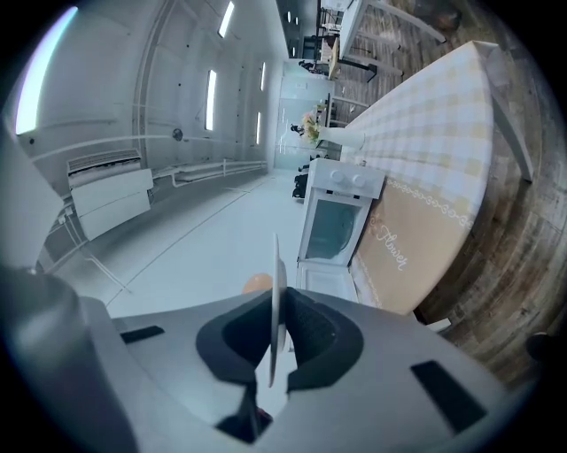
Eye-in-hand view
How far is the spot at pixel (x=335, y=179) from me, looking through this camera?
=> Estimated at 390 mm.
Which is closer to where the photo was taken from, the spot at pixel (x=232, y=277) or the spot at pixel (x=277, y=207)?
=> The spot at pixel (x=232, y=277), by the look of it.
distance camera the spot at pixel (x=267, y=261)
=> Around 1015 mm.
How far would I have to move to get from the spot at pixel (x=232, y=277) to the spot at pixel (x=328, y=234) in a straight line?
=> It's about 676 mm.
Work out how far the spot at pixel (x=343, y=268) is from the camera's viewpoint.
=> The spot at pixel (x=343, y=268) sits about 550 mm away.
